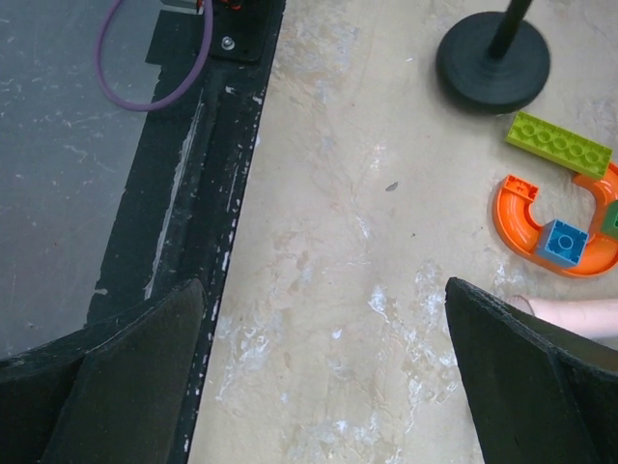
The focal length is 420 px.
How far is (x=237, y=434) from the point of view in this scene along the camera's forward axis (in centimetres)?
35.5

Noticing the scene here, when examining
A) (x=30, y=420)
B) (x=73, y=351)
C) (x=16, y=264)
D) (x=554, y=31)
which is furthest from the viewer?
(x=554, y=31)

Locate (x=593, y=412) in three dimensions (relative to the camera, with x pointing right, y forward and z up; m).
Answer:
(0.048, 0.067, -0.030)

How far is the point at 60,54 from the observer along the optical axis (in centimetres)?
44.4

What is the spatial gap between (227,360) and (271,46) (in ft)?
1.055

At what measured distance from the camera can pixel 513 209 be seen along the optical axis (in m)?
0.388

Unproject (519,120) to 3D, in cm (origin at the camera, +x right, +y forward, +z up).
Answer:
(20.8, 40.3, 11.0)

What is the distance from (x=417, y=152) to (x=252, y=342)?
0.243 meters

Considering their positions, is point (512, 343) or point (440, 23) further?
point (440, 23)

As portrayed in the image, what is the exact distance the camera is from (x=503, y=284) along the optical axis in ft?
1.256

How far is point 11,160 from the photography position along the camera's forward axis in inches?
16.29

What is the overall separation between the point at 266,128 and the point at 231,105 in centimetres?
4.3

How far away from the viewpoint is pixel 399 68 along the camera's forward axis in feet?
1.455

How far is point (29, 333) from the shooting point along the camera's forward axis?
0.371 meters

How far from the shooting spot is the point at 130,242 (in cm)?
39.2

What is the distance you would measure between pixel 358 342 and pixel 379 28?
1.095 feet

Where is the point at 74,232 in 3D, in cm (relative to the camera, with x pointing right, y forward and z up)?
(-21.6, 39.5, -0.1)

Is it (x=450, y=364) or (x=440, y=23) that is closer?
(x=450, y=364)

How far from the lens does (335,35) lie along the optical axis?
455 millimetres

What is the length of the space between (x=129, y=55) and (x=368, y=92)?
9.87 inches

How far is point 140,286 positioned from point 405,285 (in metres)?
0.240

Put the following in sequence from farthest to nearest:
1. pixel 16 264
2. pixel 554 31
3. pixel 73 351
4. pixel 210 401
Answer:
1. pixel 554 31
2. pixel 16 264
3. pixel 210 401
4. pixel 73 351

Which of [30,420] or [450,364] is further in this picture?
[450,364]
